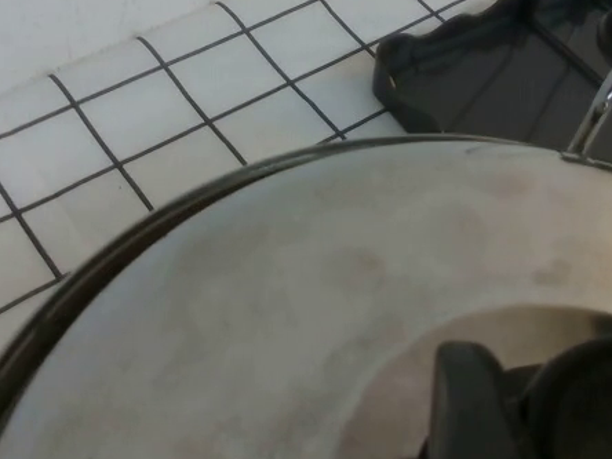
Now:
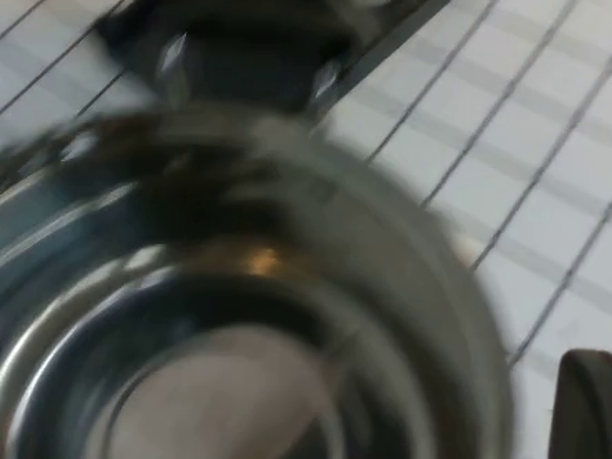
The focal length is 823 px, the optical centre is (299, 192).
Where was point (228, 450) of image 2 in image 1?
out of view
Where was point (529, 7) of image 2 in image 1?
out of view
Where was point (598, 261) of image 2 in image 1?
out of view
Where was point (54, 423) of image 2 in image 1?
out of view
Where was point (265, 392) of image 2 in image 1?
out of view
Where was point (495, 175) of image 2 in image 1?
out of view
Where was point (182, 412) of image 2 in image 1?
out of view
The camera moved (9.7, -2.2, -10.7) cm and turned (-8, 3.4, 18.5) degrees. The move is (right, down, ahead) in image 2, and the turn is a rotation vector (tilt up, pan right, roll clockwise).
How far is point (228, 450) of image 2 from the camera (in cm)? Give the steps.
In image 1: out of view, so can't triangulate
Estimated depth ≈ 38.3 cm
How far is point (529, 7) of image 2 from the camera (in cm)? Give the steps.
In image 1: out of view, so can't triangulate
Estimated depth ≈ 51.2 cm
